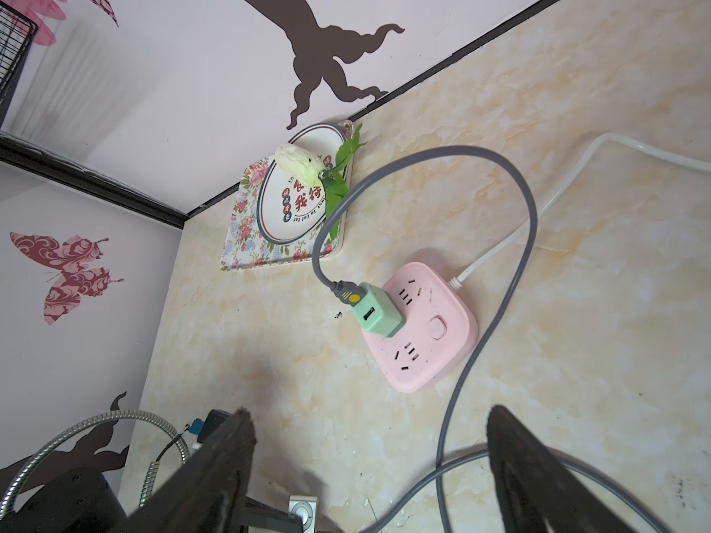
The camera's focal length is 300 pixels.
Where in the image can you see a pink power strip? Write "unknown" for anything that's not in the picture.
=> <435, 340>
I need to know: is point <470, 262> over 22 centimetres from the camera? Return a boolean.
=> true
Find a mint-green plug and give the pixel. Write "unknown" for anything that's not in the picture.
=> <377, 314>
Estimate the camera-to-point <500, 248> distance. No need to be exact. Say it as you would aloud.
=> twenty-seven centimetres
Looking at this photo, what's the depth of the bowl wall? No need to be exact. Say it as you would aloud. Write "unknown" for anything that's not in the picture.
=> unknown
